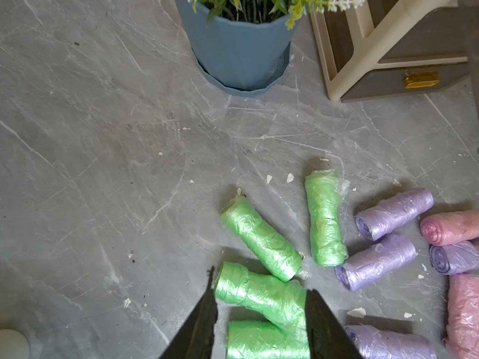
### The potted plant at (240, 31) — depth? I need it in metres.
0.171 metres

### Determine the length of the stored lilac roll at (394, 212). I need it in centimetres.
10.4 centimetres

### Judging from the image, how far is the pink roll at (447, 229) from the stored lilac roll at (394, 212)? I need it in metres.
0.081 metres

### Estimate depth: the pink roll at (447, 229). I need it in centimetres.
28.1 centimetres

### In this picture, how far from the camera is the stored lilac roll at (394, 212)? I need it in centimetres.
27.1 centimetres

